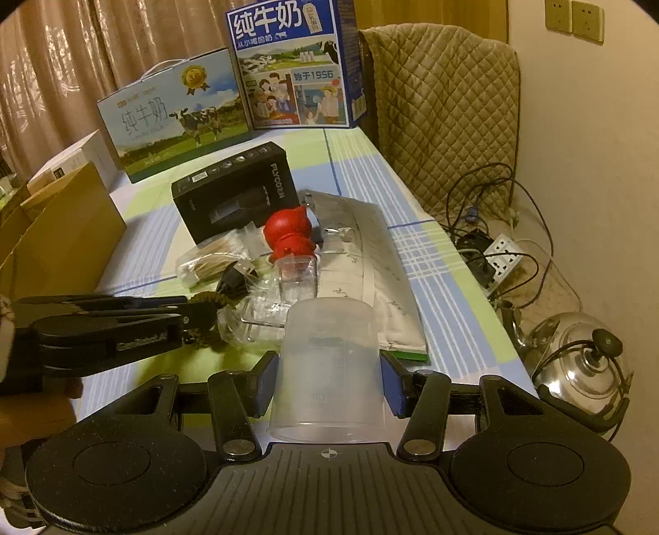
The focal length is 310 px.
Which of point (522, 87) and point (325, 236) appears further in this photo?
point (522, 87)

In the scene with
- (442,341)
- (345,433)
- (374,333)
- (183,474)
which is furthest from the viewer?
(442,341)

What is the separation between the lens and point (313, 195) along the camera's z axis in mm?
275

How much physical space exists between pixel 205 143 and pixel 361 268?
482 mm

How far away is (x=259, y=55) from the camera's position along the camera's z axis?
44.4 cm

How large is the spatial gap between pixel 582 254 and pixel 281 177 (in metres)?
0.688

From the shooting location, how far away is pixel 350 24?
0.393m

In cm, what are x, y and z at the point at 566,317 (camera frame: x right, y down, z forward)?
(36.3, 4.9, 36.7)

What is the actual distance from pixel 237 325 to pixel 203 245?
5.24 inches

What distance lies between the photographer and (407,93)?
1.807 feet

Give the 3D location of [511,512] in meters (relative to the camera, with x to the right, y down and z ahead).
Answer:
(0.031, 0.039, 0.034)

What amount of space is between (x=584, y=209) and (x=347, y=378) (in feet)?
2.348

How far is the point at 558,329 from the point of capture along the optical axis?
353 mm

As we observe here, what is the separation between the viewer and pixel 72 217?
275mm

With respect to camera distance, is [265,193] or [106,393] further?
[265,193]

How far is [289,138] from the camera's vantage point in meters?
0.518

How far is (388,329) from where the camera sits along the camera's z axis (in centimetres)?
20.2

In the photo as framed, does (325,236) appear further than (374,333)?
Yes

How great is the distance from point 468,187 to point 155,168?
2.447ft

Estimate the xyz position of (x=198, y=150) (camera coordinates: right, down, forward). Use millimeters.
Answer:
(-258, -265, 523)

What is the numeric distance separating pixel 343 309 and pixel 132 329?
0.334 feet

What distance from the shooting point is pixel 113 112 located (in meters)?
0.401

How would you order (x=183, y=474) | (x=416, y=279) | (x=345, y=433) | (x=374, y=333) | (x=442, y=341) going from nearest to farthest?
(x=183, y=474) < (x=345, y=433) < (x=374, y=333) < (x=442, y=341) < (x=416, y=279)
